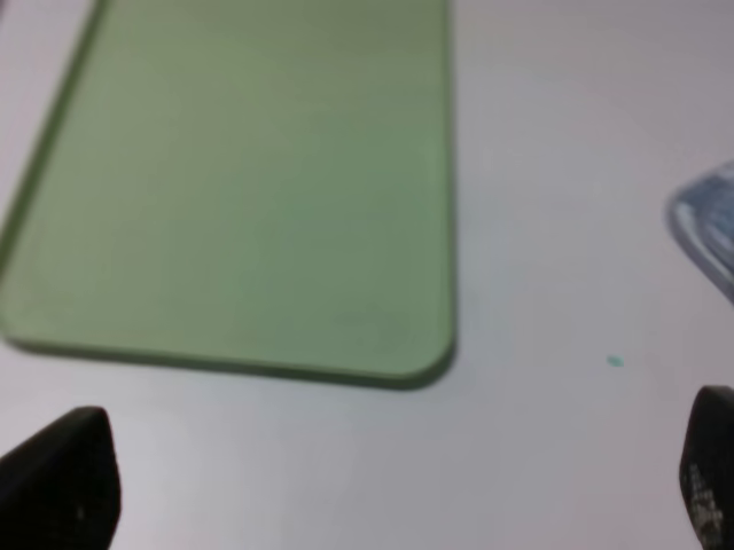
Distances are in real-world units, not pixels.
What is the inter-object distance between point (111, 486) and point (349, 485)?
0.265 metres

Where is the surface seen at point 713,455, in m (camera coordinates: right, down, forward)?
(0.048, 0.025, 0.098)

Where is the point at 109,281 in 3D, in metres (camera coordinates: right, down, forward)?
(-0.149, 0.001, 0.396)

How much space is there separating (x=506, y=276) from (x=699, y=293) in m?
0.120

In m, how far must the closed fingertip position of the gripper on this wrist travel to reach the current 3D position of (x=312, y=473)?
0.237

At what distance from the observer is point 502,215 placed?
450mm

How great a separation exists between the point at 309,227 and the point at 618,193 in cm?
21.0

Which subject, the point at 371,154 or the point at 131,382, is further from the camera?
the point at 371,154

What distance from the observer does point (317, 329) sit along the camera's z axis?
389mm

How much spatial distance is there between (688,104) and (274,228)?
32.8 cm

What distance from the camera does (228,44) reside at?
51.0cm

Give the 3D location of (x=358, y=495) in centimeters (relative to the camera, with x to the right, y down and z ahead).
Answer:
(-0.7, 10.7, 34.5)

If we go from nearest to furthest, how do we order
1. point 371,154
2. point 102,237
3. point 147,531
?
point 147,531 < point 102,237 < point 371,154

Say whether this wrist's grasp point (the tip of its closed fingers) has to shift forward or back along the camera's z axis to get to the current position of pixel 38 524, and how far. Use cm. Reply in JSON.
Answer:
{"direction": "back", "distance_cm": 3.8}

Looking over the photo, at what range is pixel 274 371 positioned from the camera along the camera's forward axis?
0.372 meters

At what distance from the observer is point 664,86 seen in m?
0.534

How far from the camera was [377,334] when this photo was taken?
15.39 inches

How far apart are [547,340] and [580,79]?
0.232m

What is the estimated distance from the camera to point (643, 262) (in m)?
0.440

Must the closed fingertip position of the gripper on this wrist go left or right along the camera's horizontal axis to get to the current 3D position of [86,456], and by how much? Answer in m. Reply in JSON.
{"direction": "left", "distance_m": 0.043}

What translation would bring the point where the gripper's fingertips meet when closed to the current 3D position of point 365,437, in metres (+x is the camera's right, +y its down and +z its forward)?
(-0.008, 0.052, 0.237)

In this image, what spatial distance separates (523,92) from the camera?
51.5cm

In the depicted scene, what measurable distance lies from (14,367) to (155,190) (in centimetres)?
13.2

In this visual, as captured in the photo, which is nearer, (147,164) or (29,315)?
(29,315)

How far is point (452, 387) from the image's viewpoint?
0.380 metres

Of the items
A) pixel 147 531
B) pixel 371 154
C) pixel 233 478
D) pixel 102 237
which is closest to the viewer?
pixel 147 531

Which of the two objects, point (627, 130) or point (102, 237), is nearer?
point (102, 237)
